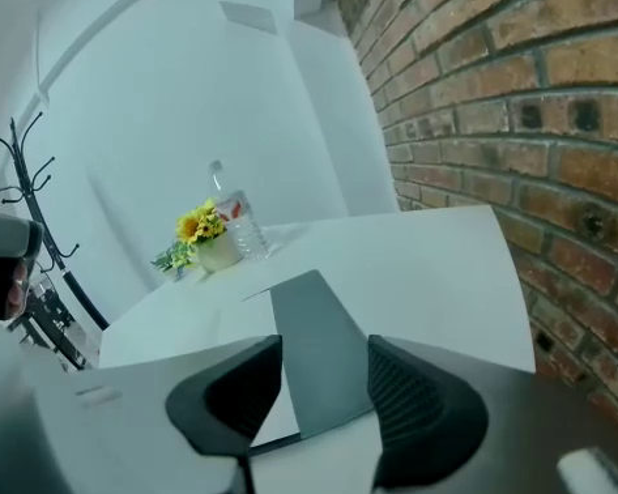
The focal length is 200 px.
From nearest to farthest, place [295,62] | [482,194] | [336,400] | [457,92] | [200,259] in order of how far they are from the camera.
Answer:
1. [336,400]
2. [457,92]
3. [482,194]
4. [200,259]
5. [295,62]

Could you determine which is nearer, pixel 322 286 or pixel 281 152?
pixel 322 286

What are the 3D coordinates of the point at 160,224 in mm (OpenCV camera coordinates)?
(-744, -107, 856)

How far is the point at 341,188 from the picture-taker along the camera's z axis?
2.259 ft

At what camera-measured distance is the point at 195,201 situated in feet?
2.705

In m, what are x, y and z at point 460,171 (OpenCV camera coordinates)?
(0.305, -0.150, 0.319)

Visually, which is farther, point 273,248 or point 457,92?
point 273,248

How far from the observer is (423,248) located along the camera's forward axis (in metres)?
0.253

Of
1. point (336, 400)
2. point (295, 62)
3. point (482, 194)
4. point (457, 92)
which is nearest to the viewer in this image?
point (336, 400)

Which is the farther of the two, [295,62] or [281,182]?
[281,182]

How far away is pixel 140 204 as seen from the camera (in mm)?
809

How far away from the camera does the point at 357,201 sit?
27.87 inches

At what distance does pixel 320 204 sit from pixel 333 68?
527 millimetres

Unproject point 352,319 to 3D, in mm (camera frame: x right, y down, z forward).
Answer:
(45, 77, 199)

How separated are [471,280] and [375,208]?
0.580 meters

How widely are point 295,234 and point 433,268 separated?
337 millimetres

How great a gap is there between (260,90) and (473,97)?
2.453ft

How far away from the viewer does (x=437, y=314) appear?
0.529 ft

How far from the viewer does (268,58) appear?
596 millimetres

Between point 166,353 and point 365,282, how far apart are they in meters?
0.312

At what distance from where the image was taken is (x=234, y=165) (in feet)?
2.527

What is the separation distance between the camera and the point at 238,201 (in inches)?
14.57

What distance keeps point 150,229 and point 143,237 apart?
8.0 centimetres
